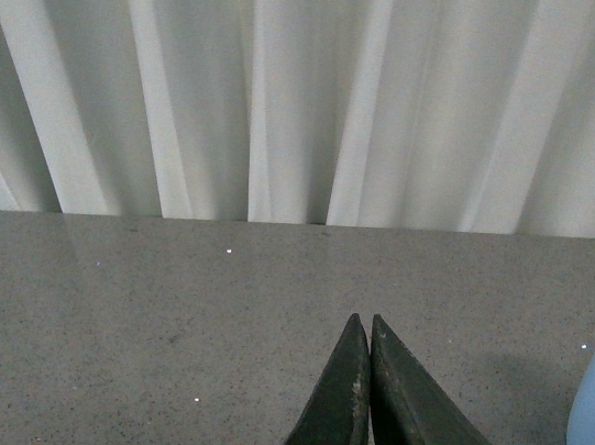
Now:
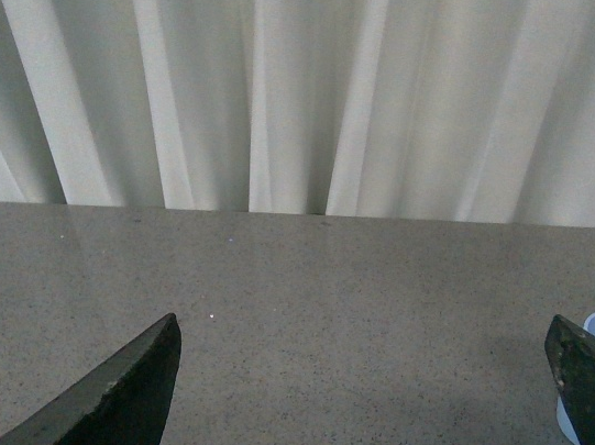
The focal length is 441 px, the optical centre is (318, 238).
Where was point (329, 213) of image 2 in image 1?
[330, 223]
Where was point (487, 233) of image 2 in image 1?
[492, 244]
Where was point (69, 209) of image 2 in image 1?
[64, 218]
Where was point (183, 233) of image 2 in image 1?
[180, 243]
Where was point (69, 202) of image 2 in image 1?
[64, 211]
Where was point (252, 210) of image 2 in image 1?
[251, 219]
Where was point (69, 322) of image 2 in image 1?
[61, 338]
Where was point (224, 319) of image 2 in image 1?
[222, 335]
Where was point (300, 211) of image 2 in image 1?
[300, 221]
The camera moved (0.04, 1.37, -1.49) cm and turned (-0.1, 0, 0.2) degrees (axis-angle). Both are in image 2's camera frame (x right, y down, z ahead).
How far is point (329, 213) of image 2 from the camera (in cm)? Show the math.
Match in image 1: (330, 223)
Lens distortion: small
With the camera's turn undone = (330, 223) rotated by (0.1, 0, -0.2) degrees = (330, 222)
Shift in y = 222 - 213 = 9 px, too small to triangulate
Depth: about 67.6 cm
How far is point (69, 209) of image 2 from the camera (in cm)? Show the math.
Match in image 1: (64, 218)
Lens distortion: small
With the camera's turn undone = (64, 218) rotated by (0.1, 0, -0.2) degrees = (64, 218)
Shift in y = 218 - 209 = 9 px, too small to triangulate
Depth: about 67.4 cm
